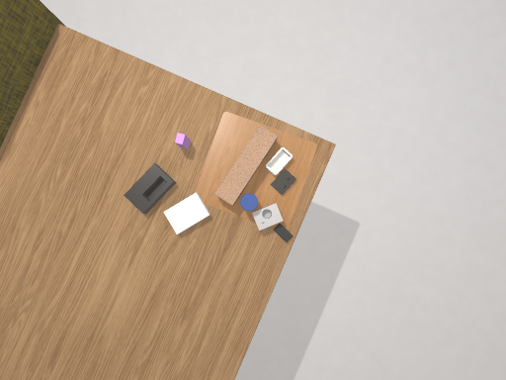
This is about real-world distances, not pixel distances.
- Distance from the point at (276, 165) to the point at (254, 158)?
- Approximately 9.8 centimetres.
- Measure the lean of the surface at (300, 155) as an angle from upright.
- Approximately 90 degrees.
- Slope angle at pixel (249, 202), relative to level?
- Approximately 0 degrees.
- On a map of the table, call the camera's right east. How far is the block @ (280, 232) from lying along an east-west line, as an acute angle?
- Approximately 44 degrees.
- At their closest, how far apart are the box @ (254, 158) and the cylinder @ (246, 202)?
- Approximately 0.9 centimetres.
